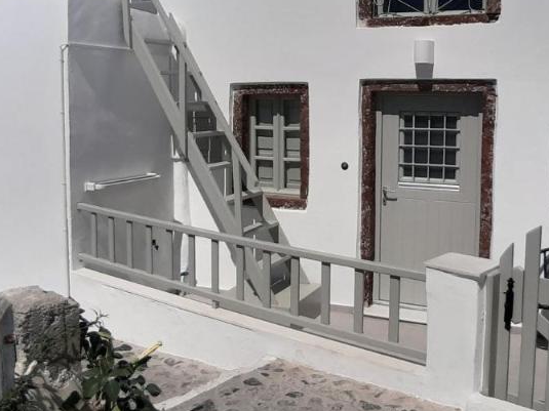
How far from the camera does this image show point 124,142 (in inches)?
299

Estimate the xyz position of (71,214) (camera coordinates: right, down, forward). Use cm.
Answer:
(-203, 7, 713)

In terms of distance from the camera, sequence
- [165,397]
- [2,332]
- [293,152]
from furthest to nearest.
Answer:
[293,152], [165,397], [2,332]

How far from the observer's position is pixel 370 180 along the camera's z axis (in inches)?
278

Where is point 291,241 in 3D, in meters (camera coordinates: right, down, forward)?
(0.21, 0.38, 7.61)

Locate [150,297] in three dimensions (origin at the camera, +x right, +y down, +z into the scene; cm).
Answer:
(-111, 82, 640)

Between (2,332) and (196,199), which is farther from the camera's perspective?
(196,199)

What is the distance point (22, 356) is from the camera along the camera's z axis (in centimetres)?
430

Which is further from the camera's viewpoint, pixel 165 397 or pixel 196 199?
pixel 196 199

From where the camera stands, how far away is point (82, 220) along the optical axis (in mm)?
7198

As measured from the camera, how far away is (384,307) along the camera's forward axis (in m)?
7.23

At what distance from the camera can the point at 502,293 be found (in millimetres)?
4155

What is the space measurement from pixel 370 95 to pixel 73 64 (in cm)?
301

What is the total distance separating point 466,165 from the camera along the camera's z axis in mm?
6655

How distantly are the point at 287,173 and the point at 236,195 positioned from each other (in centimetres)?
92

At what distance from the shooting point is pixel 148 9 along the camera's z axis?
26.5 feet

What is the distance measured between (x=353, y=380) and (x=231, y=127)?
145 inches

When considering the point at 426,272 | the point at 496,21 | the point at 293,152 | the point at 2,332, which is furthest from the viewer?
the point at 293,152

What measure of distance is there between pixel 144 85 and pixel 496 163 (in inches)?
156

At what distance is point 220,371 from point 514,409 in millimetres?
2533

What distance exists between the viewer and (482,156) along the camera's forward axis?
647cm

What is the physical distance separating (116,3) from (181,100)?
1248 mm

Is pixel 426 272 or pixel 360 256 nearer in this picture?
pixel 426 272
